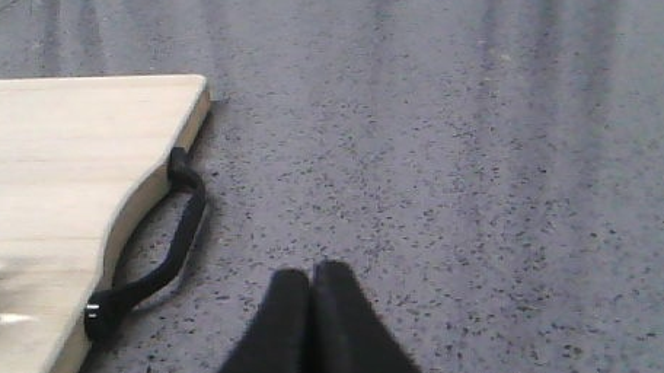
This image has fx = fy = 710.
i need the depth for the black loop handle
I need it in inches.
9 in

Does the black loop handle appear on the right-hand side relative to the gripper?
No

